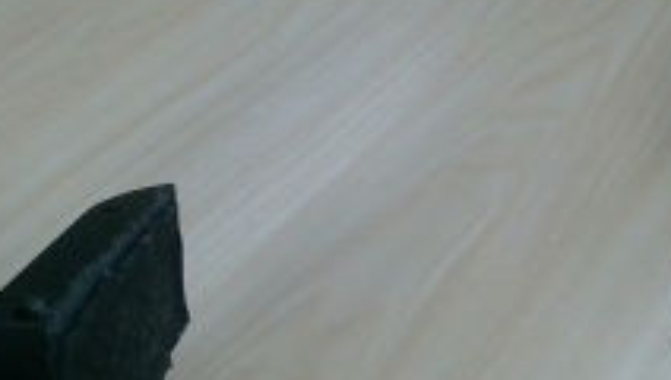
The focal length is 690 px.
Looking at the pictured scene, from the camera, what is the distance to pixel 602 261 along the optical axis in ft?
0.99

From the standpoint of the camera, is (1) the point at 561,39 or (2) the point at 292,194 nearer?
(2) the point at 292,194

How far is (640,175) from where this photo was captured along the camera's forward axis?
0.33 m

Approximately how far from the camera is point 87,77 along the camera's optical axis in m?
0.32

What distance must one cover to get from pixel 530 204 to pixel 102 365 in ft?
0.86

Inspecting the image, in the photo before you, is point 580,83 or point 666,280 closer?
point 666,280

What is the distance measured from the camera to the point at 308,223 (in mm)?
295

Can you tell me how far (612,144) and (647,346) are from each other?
0.10 metres

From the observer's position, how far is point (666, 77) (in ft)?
1.17

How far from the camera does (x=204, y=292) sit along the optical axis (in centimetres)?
27.6

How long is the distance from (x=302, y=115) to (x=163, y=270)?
23.4 cm

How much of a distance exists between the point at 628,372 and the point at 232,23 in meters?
0.24

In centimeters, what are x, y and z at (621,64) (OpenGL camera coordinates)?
(15.3, 6.7, -35.8)

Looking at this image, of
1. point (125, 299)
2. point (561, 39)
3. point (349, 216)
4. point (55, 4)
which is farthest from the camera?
point (561, 39)

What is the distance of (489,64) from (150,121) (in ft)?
0.55

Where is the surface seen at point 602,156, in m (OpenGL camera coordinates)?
(0.131, 0.016, -0.329)

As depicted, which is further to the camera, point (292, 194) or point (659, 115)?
point (659, 115)

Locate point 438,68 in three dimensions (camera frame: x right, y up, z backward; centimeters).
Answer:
(5.2, 6.1, -34.1)

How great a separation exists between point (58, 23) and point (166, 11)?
49mm

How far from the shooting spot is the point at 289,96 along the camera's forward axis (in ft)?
1.06

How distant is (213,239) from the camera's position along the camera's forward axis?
28.7 cm

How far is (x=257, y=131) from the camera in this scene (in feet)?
1.02

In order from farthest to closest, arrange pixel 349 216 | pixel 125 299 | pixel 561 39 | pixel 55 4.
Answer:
pixel 561 39 → pixel 55 4 → pixel 349 216 → pixel 125 299
